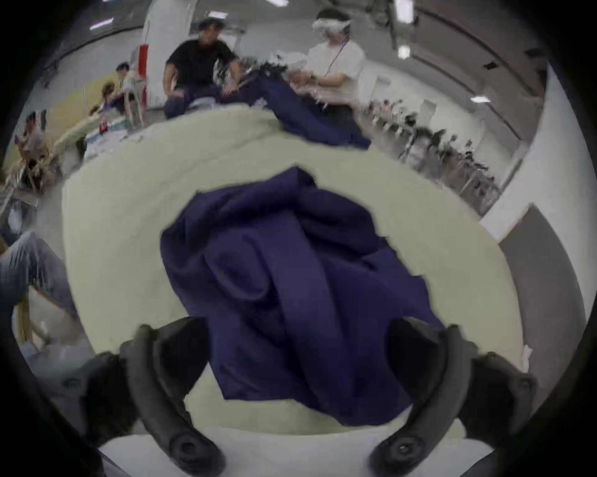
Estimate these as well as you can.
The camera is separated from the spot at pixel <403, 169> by 58.7 centimetres.
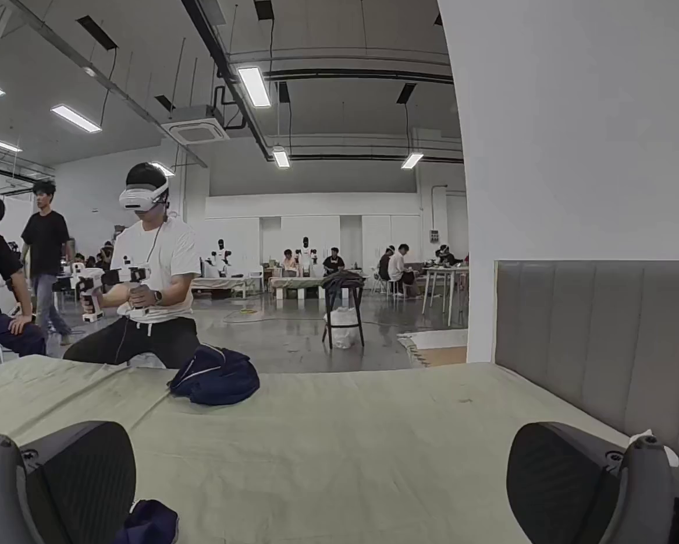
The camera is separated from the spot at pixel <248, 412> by 77.6 centimetres.
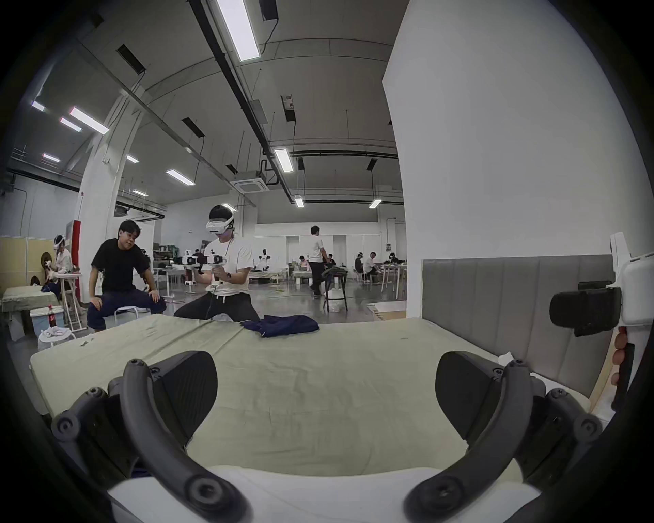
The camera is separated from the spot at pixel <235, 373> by 53.1 centimetres.
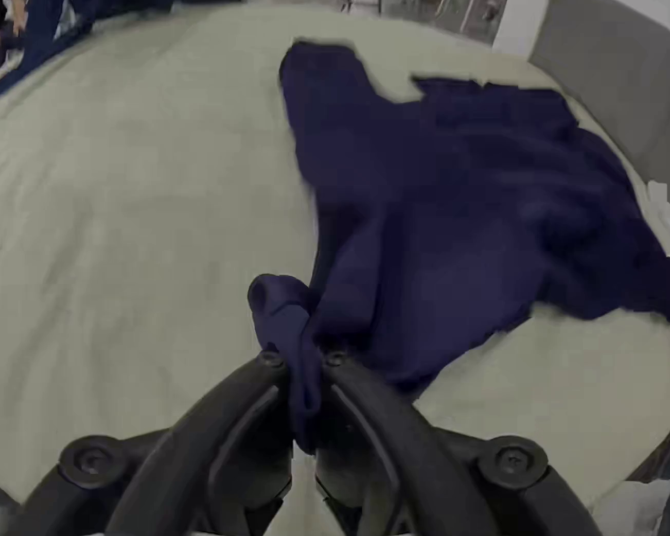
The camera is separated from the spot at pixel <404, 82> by 35.8 centimetres.
